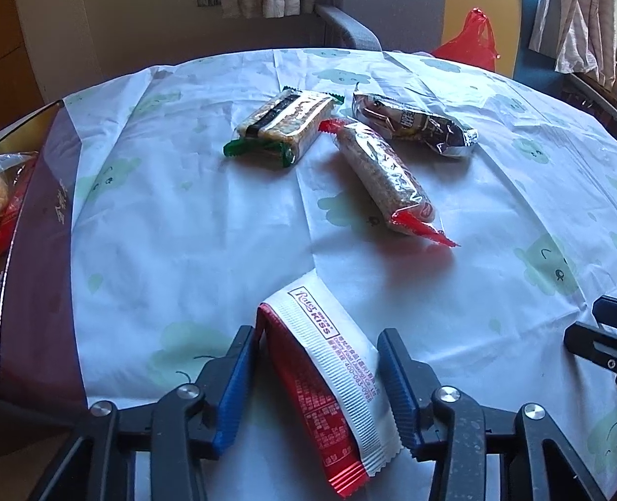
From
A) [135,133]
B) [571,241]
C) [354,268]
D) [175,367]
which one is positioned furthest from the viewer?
[135,133]

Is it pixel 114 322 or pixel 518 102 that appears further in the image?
pixel 518 102

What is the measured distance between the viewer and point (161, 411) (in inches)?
2.52

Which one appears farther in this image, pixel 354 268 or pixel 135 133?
pixel 135 133

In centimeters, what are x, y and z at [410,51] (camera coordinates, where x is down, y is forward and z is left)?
(-71.7, 86.9, -35.7)

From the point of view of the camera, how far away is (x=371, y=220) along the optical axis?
0.170 metres

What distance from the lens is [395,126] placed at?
20.5 centimetres

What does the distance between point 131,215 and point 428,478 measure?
20.8cm

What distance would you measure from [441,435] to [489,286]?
10.8 cm

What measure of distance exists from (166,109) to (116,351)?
23.6 centimetres

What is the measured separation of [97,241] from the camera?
0.153 meters

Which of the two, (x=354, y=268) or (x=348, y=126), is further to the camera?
(x=348, y=126)

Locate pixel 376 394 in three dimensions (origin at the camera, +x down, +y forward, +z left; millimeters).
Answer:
(50, 95, -23)

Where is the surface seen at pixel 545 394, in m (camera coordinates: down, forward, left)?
(0.071, 0.103, -0.117)

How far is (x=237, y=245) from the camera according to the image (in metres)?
0.155

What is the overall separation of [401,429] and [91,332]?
0.468ft

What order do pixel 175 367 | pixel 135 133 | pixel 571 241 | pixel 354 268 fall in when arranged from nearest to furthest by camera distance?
pixel 175 367, pixel 354 268, pixel 571 241, pixel 135 133

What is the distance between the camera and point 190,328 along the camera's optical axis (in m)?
0.125

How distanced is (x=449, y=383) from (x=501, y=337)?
41 mm

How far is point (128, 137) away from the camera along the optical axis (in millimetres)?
227

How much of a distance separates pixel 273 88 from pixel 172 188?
164mm

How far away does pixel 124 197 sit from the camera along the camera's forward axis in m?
0.176

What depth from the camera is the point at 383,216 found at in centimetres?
17.2
